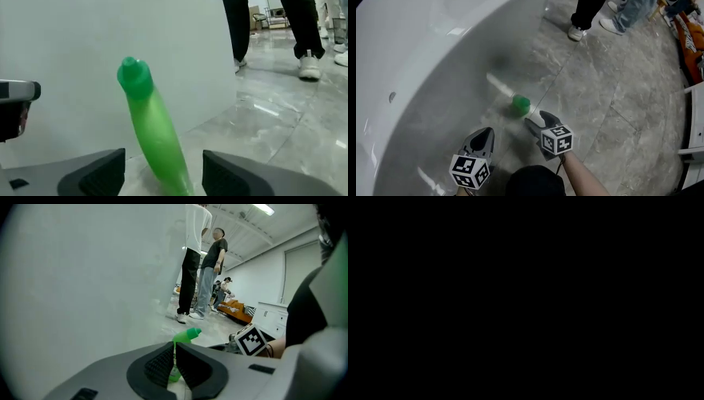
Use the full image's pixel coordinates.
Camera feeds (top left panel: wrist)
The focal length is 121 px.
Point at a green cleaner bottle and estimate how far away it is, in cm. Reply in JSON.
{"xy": [154, 126], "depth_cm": 11.4}
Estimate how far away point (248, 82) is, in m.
0.47
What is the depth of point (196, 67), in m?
0.28
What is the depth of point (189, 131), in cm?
32.7
